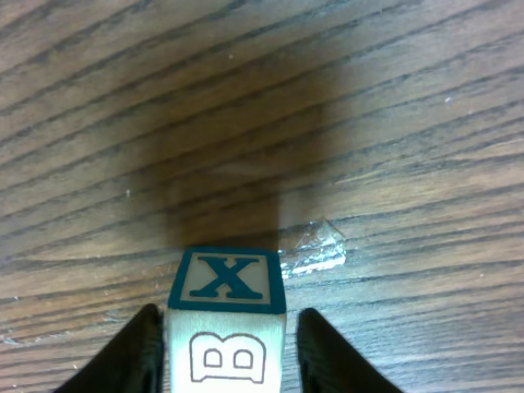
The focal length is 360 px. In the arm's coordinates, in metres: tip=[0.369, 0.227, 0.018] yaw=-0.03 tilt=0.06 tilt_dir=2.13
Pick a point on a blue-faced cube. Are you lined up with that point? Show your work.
Blue-faced cube: pixel (226, 306)
Where the gripper would land: (238, 325)
Error right in the picture ≈ -0.003 m
Error up in the picture ≈ 0.013 m
Picture right, in the arm's axes = (cos(yaw), sin(yaw)) = (cos(-0.03), sin(-0.03)) = (1.000, -0.030)
Picture up, in the arm's axes = (-sin(yaw), cos(yaw)) = (0.030, 1.000)
Move = error right * picture right + error up * picture up = -0.003 * (1.000, -0.030) + 0.013 * (0.030, 1.000) = (-0.003, 0.013) m
Target = tip + move = (0.369, 0.227) + (-0.003, 0.013) = (0.366, 0.240) m
Length of the move = sqrt((-0.003)^2 + 0.013^2) = 0.013 m
Lined up (within 0.02 m)? 0.013 < 0.02, so yes
